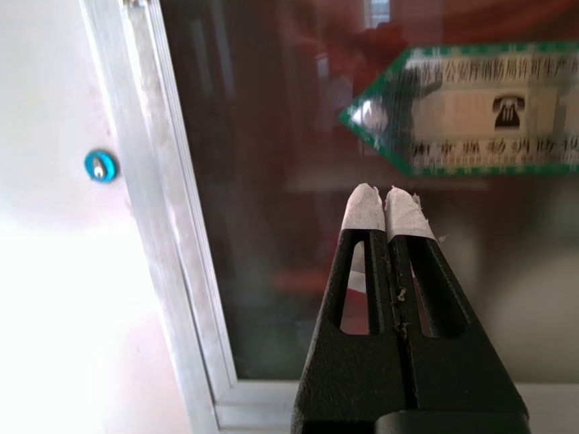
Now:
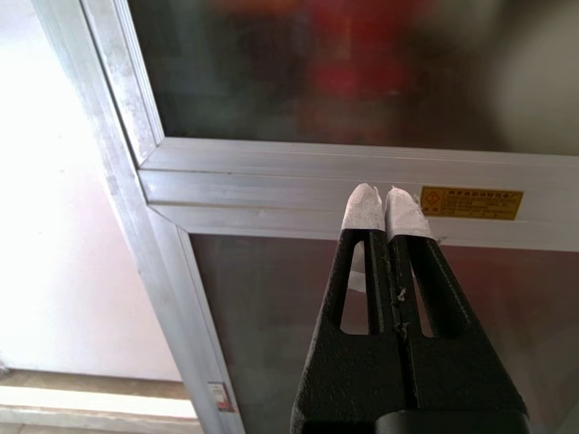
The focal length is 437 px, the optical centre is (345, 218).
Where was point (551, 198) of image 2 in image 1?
[544, 407]
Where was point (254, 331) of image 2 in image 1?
out of view
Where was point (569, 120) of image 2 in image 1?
[542, 350]
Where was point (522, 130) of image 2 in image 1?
[508, 359]
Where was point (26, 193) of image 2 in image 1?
[102, 394]
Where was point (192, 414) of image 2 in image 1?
out of view
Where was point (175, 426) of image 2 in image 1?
out of view
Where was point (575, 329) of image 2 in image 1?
out of view
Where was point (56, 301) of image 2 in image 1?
out of view
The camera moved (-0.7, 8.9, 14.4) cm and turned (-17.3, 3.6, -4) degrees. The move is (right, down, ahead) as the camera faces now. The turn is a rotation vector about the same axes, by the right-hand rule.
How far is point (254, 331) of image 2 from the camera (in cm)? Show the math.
Same point in image 1: out of view, so can't triangulate
Estimated depth ≈ 55.2 cm
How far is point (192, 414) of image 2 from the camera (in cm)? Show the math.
Same point in image 1: out of view, so can't triangulate
Estimated depth ≈ 110.8 cm
